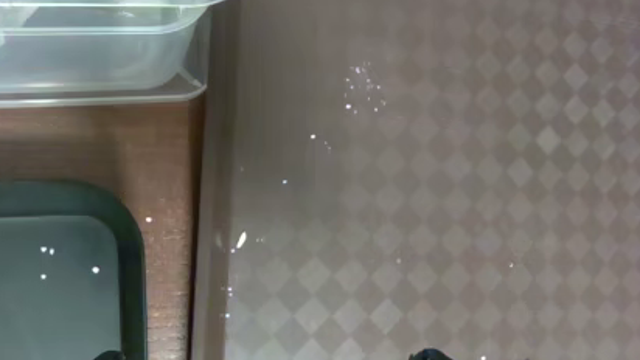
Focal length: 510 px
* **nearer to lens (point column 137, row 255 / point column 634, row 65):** Point column 137, row 255
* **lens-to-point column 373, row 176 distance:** 239 mm
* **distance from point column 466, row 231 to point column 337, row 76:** 97 mm
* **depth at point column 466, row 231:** 252 mm
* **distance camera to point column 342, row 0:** 245 mm
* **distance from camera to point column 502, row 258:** 257 mm
